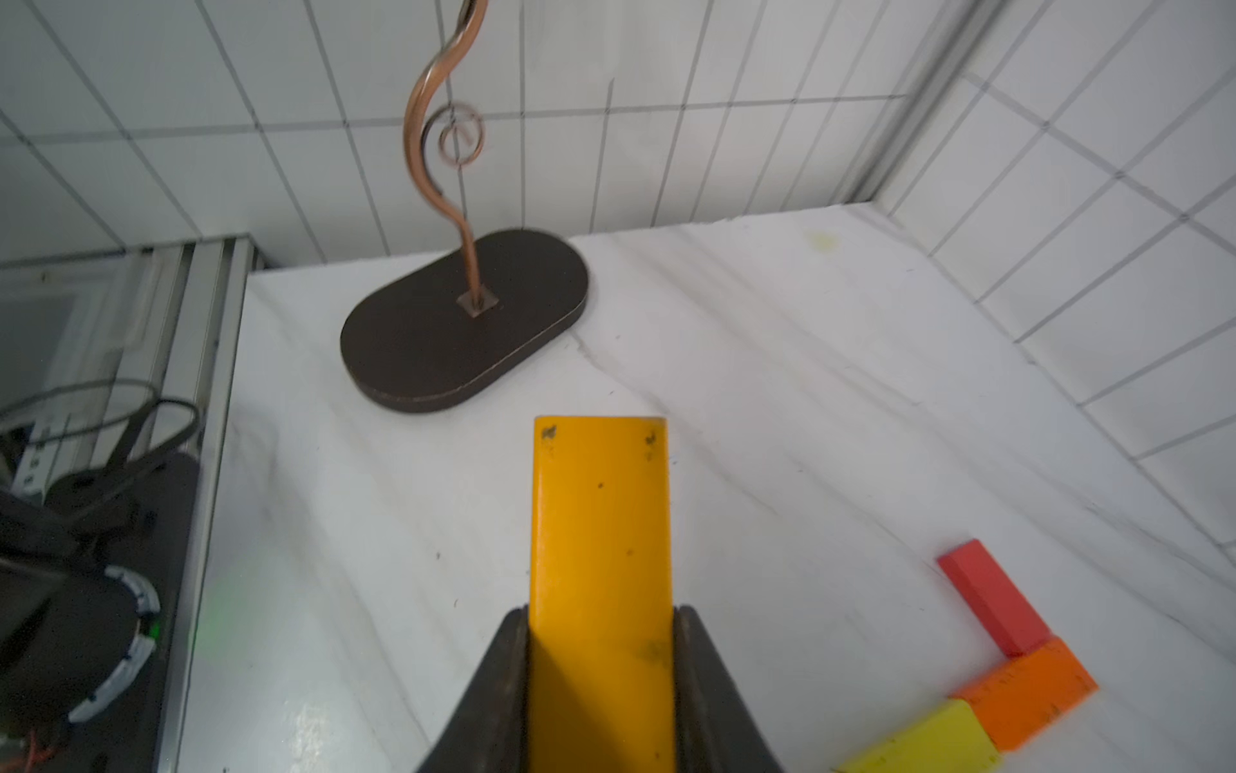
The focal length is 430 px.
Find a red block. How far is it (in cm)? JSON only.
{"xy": [1019, 632], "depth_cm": 27.0}
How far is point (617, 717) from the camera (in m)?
0.078
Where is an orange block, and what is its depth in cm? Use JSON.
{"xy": [1019, 699], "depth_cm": 24.9}
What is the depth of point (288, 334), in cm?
33.8
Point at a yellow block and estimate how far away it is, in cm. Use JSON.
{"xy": [602, 591], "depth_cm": 8.3}
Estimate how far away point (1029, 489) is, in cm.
34.6
